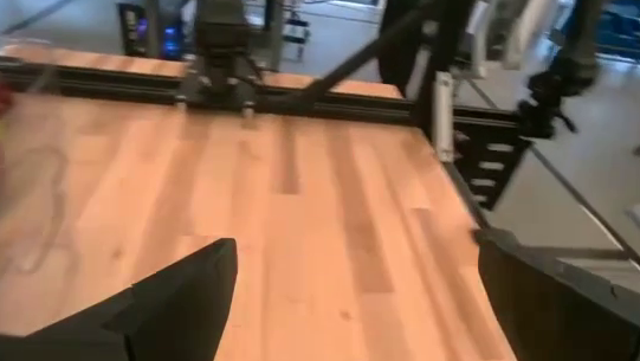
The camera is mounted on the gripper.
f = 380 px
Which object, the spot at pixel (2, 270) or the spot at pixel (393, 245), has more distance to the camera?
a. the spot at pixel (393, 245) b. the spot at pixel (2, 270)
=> a. the spot at pixel (393, 245)
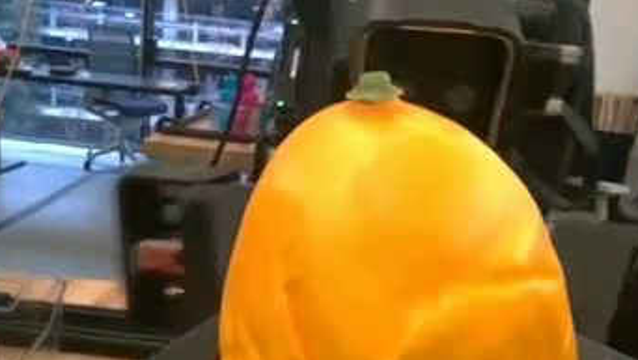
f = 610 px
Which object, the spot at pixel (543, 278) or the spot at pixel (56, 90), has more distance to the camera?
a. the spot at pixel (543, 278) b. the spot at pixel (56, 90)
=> b. the spot at pixel (56, 90)
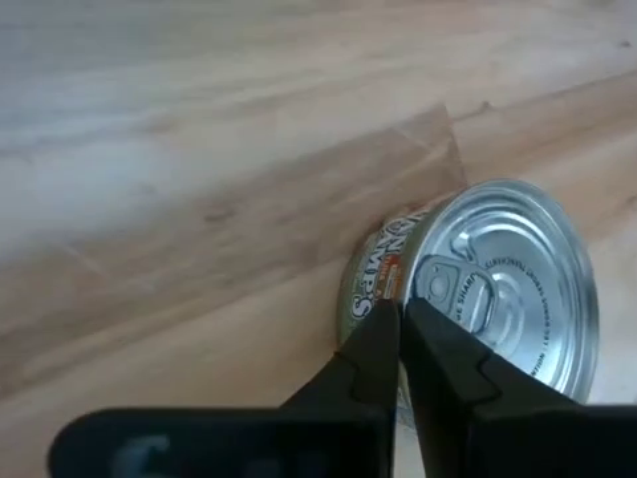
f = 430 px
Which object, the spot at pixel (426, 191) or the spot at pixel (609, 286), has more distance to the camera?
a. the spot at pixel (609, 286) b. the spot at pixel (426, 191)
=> a. the spot at pixel (609, 286)
